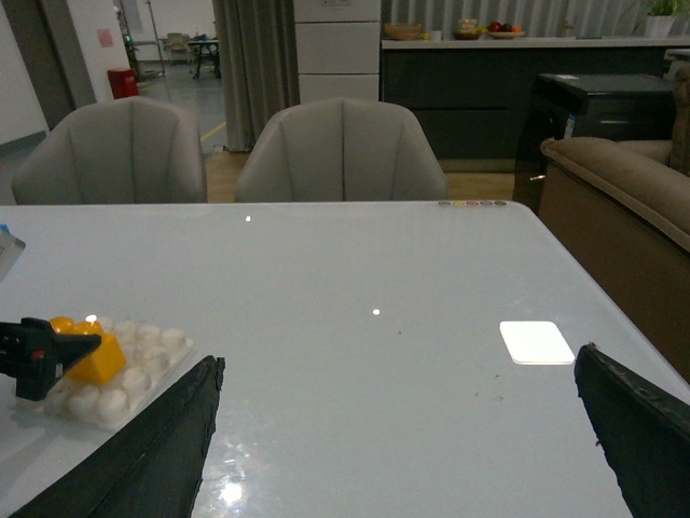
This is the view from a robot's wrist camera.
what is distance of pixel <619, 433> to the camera 84 millimetres or so.
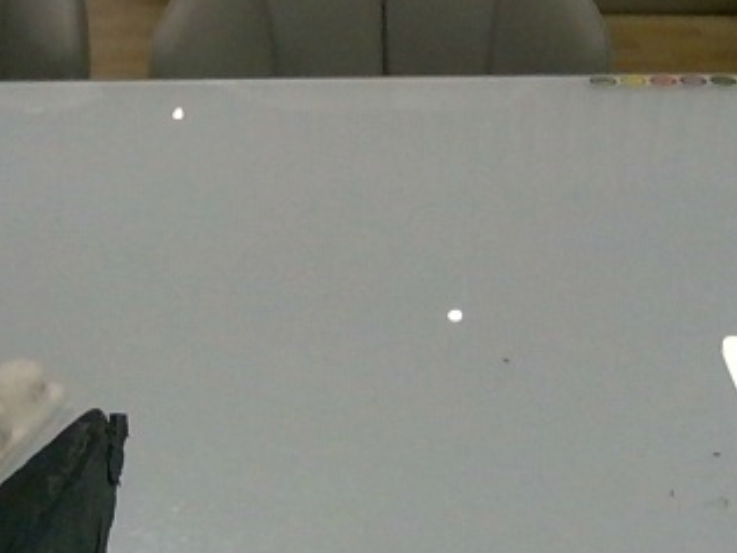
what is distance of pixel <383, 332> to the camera 557 millimetres or so.
